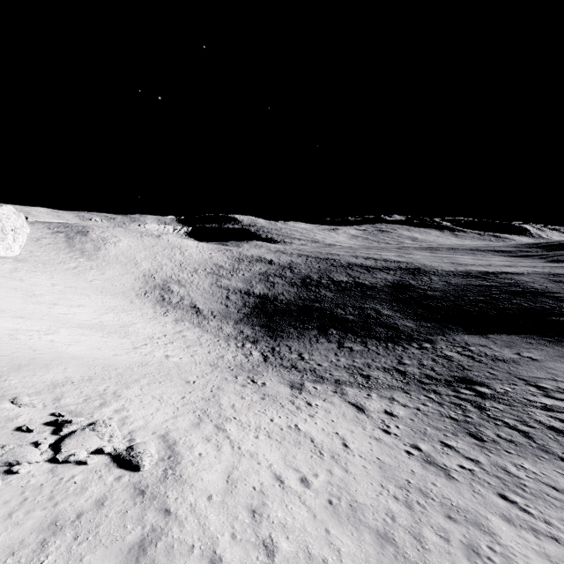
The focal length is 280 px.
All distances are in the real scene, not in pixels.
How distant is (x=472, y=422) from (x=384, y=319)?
1141 inches

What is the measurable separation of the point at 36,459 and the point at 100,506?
11.1ft

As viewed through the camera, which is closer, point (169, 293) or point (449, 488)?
point (449, 488)

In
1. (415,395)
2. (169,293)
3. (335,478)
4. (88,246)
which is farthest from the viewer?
(88,246)

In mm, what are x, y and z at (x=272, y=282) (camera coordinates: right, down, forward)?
(-2287, 109, 69688)

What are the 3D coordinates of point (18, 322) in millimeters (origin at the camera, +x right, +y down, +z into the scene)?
(-21746, 3388, 23312)

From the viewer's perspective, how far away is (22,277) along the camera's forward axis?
127ft

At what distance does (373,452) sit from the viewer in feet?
45.0

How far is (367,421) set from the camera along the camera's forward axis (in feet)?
57.2

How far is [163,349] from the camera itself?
3144 cm

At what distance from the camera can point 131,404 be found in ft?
54.2

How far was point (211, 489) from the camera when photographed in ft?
32.4

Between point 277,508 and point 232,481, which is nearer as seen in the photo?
point 277,508

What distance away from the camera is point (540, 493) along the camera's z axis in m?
10.7

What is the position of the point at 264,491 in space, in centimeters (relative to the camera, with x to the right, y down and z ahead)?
(-62, 751, 1012)

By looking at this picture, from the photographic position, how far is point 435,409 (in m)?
19.0

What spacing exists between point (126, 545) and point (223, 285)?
5844 cm

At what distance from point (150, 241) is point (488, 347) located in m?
78.1

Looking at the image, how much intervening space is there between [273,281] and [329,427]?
2157 inches

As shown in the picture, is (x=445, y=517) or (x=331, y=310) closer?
(x=445, y=517)

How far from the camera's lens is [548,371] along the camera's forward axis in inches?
942

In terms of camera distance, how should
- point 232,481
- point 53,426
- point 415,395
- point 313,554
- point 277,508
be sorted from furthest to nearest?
point 415,395 → point 53,426 → point 232,481 → point 277,508 → point 313,554

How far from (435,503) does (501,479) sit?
3.76m
